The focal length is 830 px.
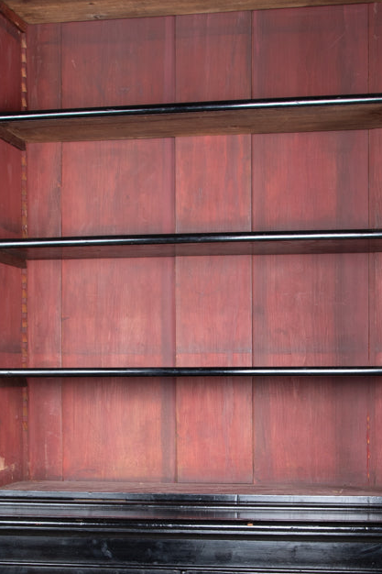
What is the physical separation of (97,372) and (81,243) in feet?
1.08

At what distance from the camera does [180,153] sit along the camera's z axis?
2.51m

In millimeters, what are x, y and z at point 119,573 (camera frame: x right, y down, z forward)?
(-169, 674, 1903)

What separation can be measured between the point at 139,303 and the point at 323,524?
3.07ft

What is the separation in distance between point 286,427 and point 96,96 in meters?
1.13

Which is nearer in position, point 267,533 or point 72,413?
point 267,533

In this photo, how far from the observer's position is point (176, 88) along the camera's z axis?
254 centimetres

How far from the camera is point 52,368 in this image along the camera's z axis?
219 centimetres

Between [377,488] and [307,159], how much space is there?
96 cm

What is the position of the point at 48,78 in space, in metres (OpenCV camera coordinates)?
(-0.43, -0.61, 2.58)

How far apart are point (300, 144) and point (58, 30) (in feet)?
2.62

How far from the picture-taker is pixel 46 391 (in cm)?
246

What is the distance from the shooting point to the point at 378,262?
2.37 metres

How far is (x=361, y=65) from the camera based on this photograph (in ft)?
8.07

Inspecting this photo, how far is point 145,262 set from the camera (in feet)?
8.20

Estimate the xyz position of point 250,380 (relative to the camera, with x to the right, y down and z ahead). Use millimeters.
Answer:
(173, 271, 2397)

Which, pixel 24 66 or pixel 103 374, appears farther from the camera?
pixel 24 66

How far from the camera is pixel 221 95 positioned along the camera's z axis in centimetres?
253

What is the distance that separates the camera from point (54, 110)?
89.9 inches

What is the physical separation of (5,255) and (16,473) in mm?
613

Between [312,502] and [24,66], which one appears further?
[24,66]
